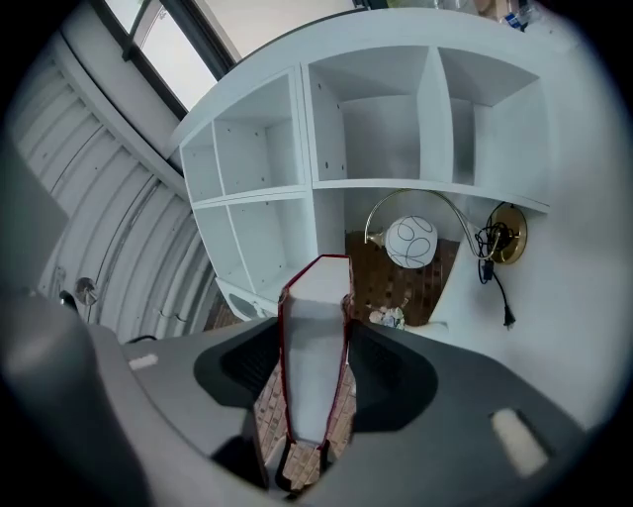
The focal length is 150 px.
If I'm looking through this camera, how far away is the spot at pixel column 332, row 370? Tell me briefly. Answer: Roughly 8.7 centimeters from the viewpoint.
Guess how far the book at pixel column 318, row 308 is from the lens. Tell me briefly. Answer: 8.7 centimeters.
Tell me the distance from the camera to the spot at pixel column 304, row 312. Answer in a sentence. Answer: I'd estimate 8.8 centimeters.
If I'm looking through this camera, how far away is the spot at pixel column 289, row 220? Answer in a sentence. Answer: It's roughly 66.3 centimeters from the lens.
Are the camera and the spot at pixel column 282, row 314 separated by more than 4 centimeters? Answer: Yes.
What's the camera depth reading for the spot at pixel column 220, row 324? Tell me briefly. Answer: Around 117.7 centimeters.
